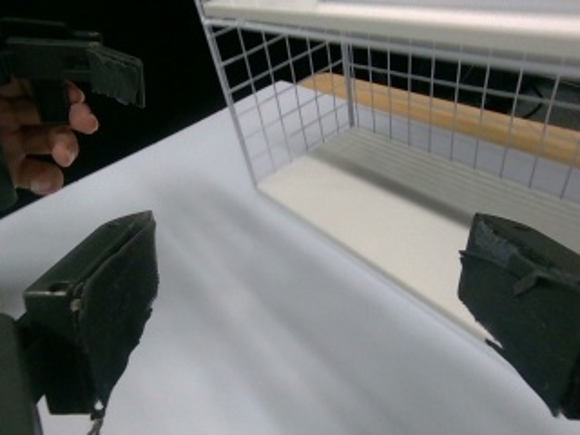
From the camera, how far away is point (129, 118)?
596 millimetres

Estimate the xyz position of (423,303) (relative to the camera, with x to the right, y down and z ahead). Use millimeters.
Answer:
(98, 63, 295)

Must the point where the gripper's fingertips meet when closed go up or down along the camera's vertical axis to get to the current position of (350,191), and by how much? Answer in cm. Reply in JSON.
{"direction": "up", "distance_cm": 3.2}

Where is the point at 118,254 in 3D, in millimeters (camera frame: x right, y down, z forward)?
(-32, 7, 71)

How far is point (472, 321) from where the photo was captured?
0.268 meters

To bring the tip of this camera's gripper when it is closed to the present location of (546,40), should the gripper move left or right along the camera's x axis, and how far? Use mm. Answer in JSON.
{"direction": "right", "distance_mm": 89}

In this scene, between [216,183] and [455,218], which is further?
[216,183]

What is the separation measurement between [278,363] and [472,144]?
12.45 inches

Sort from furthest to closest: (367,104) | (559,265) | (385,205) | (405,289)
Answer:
1. (367,104)
2. (385,205)
3. (405,289)
4. (559,265)

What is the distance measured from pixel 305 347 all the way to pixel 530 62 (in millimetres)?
219

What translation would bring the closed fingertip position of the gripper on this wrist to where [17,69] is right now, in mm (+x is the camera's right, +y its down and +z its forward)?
(-149, -86, 90)

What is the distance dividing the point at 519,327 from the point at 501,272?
0.036ft

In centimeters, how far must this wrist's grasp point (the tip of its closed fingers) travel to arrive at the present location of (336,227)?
25.0

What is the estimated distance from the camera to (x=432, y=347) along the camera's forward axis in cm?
27.3

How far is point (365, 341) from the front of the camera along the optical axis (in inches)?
11.19

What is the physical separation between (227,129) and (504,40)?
0.464 m

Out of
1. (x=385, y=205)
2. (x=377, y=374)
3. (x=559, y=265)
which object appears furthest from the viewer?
(x=385, y=205)

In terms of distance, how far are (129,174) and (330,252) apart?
1.055 feet

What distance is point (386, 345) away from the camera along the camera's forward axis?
0.279 meters

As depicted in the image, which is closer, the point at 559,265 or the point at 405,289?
the point at 559,265

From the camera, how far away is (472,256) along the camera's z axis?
9.3 cm

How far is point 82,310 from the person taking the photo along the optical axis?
6.0cm

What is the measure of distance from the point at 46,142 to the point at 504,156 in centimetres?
37.3

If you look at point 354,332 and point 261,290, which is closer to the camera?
point 354,332

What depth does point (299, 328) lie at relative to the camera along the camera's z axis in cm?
30.0

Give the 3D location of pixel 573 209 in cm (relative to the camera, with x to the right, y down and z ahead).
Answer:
(22.6, -0.7, 32.4)

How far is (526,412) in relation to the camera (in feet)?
0.766
